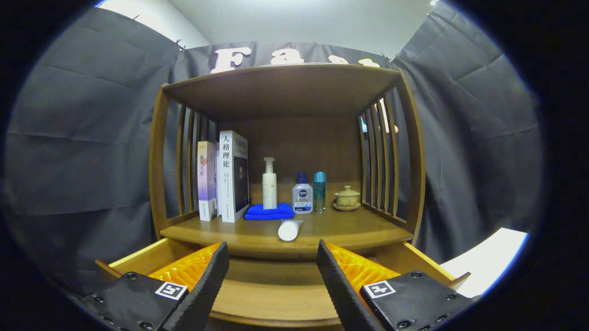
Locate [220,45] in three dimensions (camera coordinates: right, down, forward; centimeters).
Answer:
(-53.5, -107.5, 104.6)

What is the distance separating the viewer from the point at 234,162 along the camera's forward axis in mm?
455

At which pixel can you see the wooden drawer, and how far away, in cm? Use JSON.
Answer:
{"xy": [271, 300], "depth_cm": 22.7}

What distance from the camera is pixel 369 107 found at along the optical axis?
51.8cm

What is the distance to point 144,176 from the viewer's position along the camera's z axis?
0.686 m

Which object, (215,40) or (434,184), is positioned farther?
(215,40)

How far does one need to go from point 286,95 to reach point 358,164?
0.368 metres

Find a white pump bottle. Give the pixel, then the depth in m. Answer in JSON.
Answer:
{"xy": [269, 184], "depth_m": 0.528}

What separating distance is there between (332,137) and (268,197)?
32.6 cm

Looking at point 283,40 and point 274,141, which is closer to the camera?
point 274,141

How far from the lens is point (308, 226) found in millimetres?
409

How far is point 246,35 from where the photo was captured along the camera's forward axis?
1.263 metres

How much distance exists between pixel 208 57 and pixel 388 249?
153.6 centimetres

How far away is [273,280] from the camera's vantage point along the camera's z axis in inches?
11.57

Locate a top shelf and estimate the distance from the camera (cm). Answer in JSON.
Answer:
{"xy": [283, 82], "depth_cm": 37.1}

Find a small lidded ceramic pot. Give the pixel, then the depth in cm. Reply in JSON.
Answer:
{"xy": [348, 197], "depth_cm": 52.1}

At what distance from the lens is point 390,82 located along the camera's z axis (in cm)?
34.5

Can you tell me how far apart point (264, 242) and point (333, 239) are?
0.130 meters

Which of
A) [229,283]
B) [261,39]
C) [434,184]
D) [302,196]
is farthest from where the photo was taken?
[261,39]

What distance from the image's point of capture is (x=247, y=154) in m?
0.580

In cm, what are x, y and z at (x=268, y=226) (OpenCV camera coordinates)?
(-5.8, 16.1, 40.1)

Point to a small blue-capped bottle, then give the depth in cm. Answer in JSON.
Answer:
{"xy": [301, 193], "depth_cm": 51.8}

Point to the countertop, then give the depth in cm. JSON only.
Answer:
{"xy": [259, 237], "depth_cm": 32.9}
